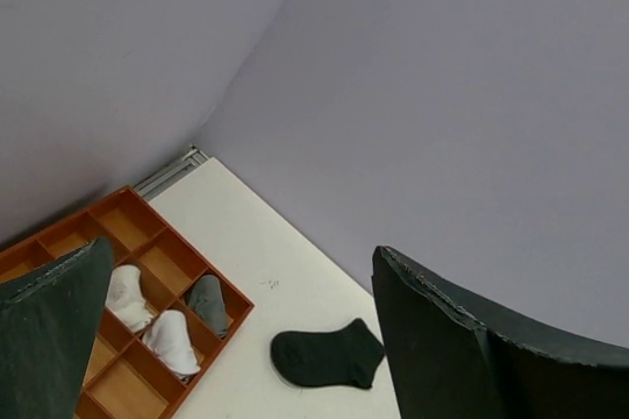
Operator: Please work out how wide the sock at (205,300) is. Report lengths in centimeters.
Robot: 4.1 cm
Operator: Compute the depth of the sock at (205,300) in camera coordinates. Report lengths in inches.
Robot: 24.7 in
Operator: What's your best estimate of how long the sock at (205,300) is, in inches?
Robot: 2.8 in
